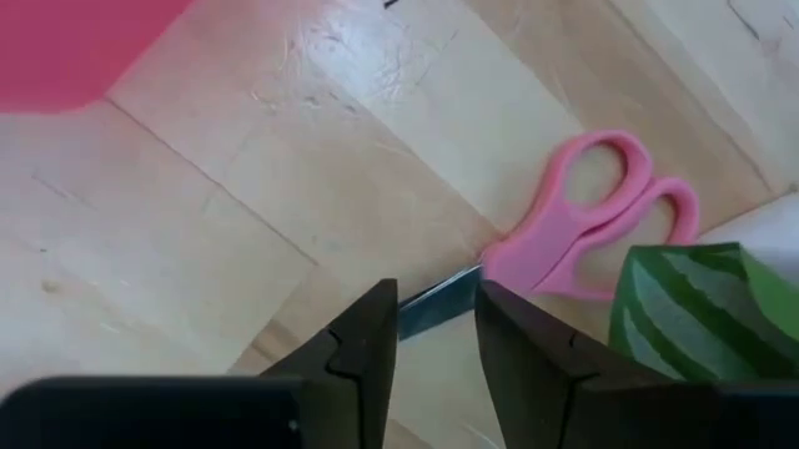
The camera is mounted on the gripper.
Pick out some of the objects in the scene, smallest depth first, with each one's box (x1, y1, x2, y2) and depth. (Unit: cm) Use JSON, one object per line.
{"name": "pink plastic object", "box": [0, 0, 192, 112], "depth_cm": 10.3}
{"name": "pink plastic object", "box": [482, 130, 699, 301], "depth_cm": 12.8}

